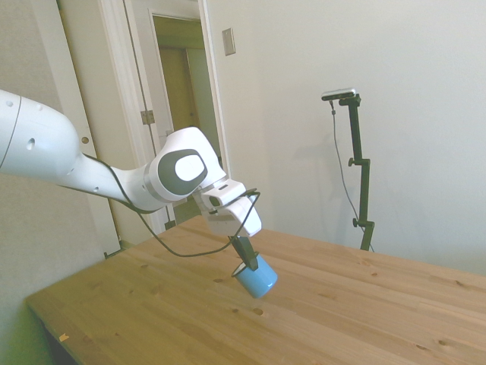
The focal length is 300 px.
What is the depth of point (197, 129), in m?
0.64
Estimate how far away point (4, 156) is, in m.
0.38
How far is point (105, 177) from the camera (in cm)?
56.7
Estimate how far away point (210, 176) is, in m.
0.62
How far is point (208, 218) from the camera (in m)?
0.73
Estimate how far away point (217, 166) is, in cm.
64.2
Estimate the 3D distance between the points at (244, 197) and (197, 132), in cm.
16.8
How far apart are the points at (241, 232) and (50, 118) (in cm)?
37.8
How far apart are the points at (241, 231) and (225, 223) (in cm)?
5.6
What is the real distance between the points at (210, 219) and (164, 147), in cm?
21.6
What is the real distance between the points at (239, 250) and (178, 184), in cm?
23.4
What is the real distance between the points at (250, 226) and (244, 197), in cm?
6.0
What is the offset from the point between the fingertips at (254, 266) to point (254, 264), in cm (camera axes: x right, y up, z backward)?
0.1, 0.8, 0.9
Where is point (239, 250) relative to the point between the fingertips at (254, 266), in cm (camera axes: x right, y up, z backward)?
-3.3, 3.8, 0.7
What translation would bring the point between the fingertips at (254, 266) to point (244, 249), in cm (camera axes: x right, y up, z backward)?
-2.1, 4.4, 2.6
